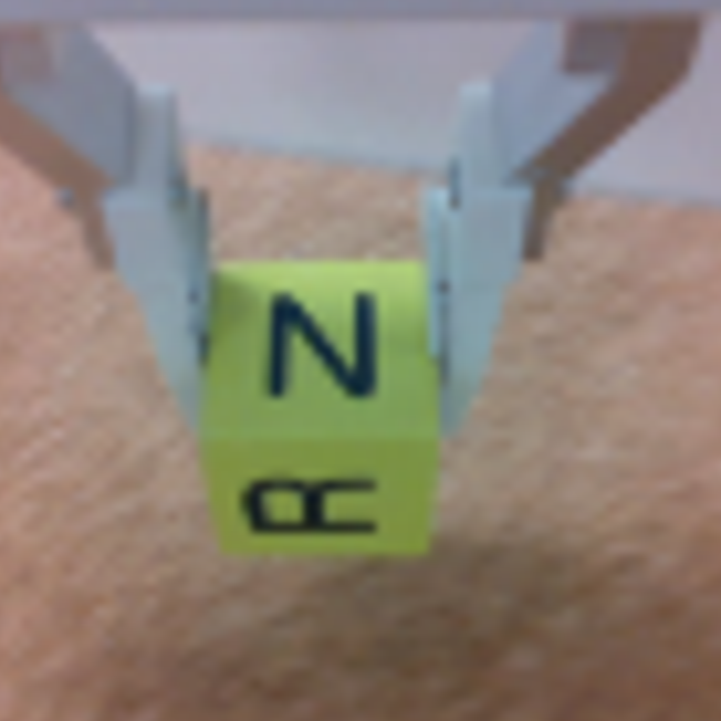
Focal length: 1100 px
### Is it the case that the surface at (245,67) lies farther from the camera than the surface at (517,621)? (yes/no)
Yes.

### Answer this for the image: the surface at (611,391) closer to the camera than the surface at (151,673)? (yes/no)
No.

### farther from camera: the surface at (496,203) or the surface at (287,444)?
surface at (287,444)

